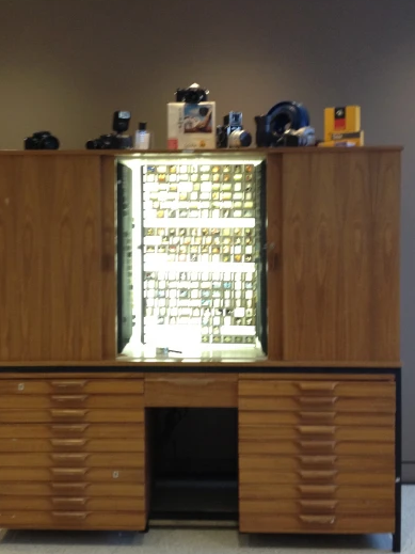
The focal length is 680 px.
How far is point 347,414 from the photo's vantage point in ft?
10.3

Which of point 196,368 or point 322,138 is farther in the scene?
point 322,138

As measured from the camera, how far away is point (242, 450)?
10.3 feet

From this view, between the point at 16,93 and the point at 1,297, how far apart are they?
131 cm

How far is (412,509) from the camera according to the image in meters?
3.60

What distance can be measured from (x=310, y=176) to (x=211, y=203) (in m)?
0.54

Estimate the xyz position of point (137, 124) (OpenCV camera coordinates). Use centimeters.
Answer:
(-40, -86, 378)

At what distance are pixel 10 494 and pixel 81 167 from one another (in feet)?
5.06

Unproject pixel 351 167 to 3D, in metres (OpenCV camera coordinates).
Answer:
(0.65, -0.50, 3.06)

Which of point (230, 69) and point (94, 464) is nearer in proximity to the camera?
point (94, 464)

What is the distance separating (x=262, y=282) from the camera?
323 cm

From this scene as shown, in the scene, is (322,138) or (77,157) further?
(322,138)

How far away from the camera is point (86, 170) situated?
3080 mm

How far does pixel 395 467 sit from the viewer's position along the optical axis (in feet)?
10.3

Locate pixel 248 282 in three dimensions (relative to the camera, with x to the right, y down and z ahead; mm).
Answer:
(202, 25, 3403)

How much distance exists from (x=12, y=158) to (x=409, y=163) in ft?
7.04

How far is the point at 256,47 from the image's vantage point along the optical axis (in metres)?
3.74

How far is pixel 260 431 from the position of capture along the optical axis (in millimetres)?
3144

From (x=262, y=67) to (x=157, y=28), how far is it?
2.09ft

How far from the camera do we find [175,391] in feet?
10.3

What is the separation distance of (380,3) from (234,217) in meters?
1.53
